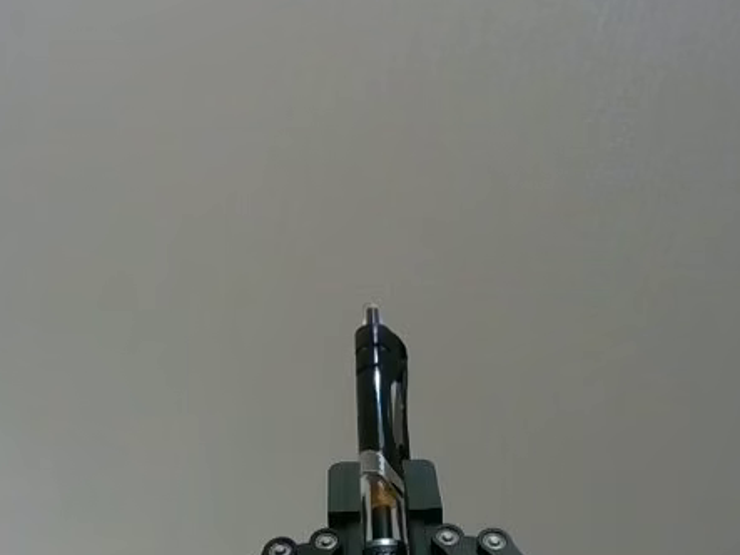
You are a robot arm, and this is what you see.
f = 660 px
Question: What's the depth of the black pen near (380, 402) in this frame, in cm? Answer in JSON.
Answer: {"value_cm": 16.4}

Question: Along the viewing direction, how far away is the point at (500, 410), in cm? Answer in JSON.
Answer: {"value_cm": 25.7}

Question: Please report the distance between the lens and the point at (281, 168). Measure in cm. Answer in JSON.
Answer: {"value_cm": 29.0}

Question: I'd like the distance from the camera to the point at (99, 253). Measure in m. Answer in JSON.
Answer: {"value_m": 0.326}

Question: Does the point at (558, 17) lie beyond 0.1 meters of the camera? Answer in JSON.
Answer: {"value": true}

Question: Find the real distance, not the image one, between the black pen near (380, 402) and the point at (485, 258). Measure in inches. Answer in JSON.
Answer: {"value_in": 4.4}

